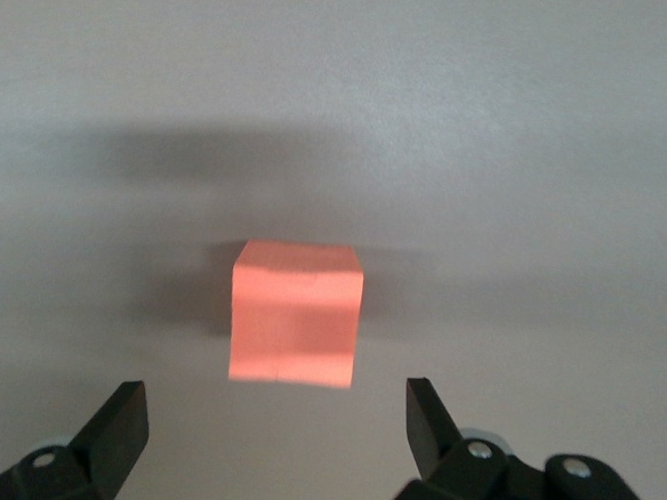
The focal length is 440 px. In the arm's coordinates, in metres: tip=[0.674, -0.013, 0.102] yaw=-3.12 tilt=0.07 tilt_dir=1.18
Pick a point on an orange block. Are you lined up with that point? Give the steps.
Orange block: at (297, 293)
Spot straight below the gripper: (287, 323)
Offset right in the picture: about 0.005 m
Offset up in the picture: about 0.016 m
Picture right, in the arm's axes = (cos(yaw), sin(yaw)) = (cos(-3.12), sin(-3.12)) = (-1.000, -0.022)
Picture up, in the arm's axes = (-sin(yaw), cos(yaw)) = (0.022, -1.000)
Move = offset right * picture right + offset up * picture up = 0.005 * (-1.000, -0.022) + 0.016 * (0.022, -1.000) = (-0.005, -0.016) m
Goal = tip + move = (0.674, -0.013) + (-0.005, -0.016) = (0.669, -0.029) m
Distance to move = sqrt((-0.005)^2 + (-0.016)^2) = 0.017 m
Lined up (within 0.02 m)? 0.017 < 0.02, so yes
